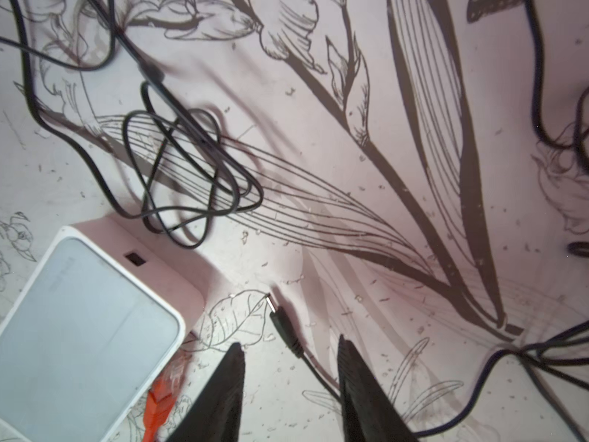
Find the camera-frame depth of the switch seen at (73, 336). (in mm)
I'd say 112 millimetres.
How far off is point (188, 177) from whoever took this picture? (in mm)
It's roughly 121 millimetres from the lens.
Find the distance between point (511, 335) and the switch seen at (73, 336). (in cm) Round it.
approx 21 centimetres
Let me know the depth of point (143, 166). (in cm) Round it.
About 12 centimetres from the camera.
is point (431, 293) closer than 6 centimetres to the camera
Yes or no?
No.
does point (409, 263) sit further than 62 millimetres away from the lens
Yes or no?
Yes.
